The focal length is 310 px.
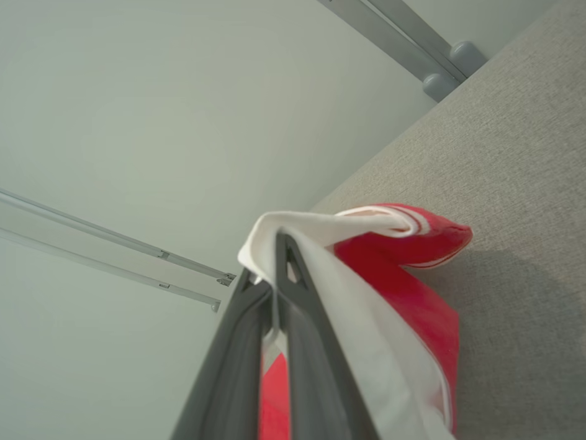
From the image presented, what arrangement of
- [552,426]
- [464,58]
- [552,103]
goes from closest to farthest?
[552,426] → [552,103] → [464,58]

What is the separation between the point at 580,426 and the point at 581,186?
12.6 centimetres

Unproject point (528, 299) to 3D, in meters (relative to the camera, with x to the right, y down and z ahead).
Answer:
(0.136, 0.046, 0.187)

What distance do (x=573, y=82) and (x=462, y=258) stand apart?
137mm

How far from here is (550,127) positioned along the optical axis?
0.704 ft

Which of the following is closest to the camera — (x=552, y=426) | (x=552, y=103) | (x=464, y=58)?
(x=552, y=426)

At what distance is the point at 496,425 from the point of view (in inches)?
6.92

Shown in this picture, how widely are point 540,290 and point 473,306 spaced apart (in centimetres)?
3.9

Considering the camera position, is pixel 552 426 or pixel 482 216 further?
pixel 482 216

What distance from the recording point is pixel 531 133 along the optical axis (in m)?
0.225

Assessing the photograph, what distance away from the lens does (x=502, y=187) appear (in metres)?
0.228

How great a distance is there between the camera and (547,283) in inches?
7.15

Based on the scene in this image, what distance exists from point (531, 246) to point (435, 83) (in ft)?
1.527

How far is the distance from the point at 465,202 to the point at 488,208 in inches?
0.80

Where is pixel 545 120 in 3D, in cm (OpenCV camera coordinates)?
(17.3, -6.8, 21.9)

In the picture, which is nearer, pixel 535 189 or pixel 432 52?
pixel 535 189

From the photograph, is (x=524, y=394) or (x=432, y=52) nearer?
(x=524, y=394)

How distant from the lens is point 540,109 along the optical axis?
0.226 m

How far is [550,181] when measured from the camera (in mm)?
201

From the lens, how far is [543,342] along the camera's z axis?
173 millimetres

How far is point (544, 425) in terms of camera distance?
159mm

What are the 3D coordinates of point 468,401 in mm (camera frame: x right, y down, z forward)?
(107, 110, 192)

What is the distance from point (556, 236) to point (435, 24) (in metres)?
0.466
